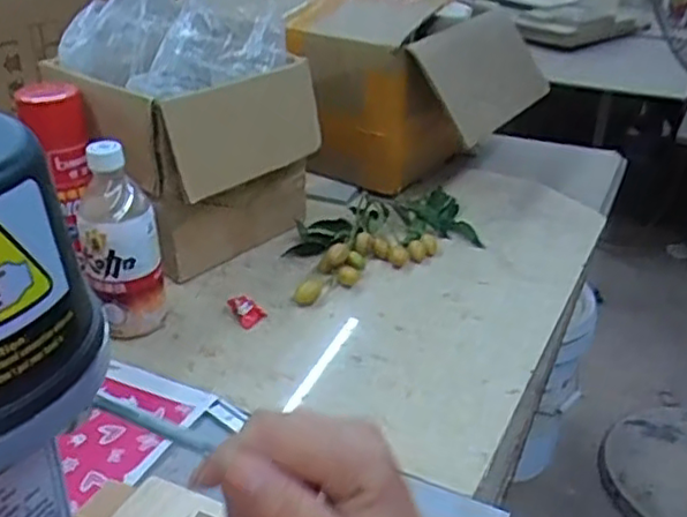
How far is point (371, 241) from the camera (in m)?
0.835
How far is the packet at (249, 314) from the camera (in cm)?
73.7
